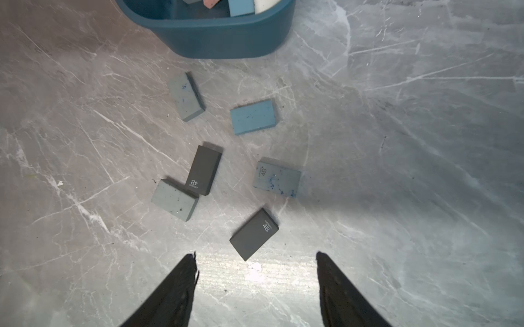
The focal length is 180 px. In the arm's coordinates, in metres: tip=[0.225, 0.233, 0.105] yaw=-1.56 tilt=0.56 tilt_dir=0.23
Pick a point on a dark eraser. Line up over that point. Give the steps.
Dark eraser: at (261, 227)
Where the gripper would land: (269, 223)
Error right in the picture ~ -0.008 m
Error up in the picture ~ -0.004 m
Picture right, in the arm's axes = (cos(yaw), sin(yaw)) = (cos(-1.56), sin(-1.56)) = (0.011, -1.000)
Picture up, in the arm's axes = (-sin(yaw), cos(yaw)) = (1.000, 0.011)
Move = error right * picture right + error up * picture up = -0.008 * (0.011, -1.000) + (-0.004) * (1.000, 0.011) = (-0.004, 0.008) m
Goal = tip + move = (0.225, 0.233) + (-0.004, 0.008) = (0.221, 0.241) m
Length of the move = sqrt((-0.004)**2 + 0.008**2) = 0.009 m
Lined up to begin with (within 0.02 m)? 0.009 < 0.02, so yes
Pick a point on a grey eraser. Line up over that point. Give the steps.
Grey eraser: at (172, 198)
Where the gripper would land: (269, 223)
Error right in the picture ~ -0.102 m
Error up in the picture ~ 0.021 m
Picture right, in the arm's axes = (cos(yaw), sin(yaw)) = (cos(-1.56), sin(-1.56)) = (0.011, -1.000)
Picture up, in the arm's axes = (-sin(yaw), cos(yaw)) = (1.000, 0.011)
Move = error right * picture right + error up * picture up = -0.102 * (0.011, -1.000) + 0.021 * (1.000, 0.011) = (0.020, 0.102) m
Goal = tip + move = (0.225, 0.233) + (0.020, 0.102) = (0.245, 0.335) m
Length of the move = sqrt(0.020**2 + 0.102**2) = 0.104 m
Lined up to begin with (within 0.02 m)? 0.104 >= 0.02, so no
